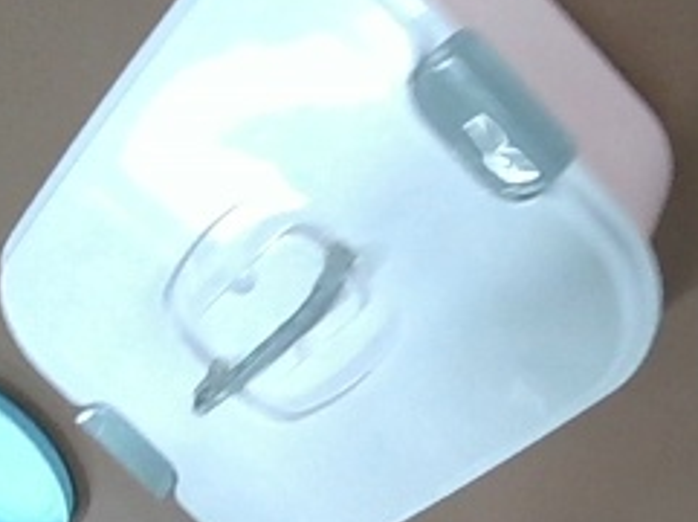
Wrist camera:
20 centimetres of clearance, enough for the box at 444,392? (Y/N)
N
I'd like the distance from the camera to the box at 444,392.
The camera is 20.0 inches from the box at 444,392.
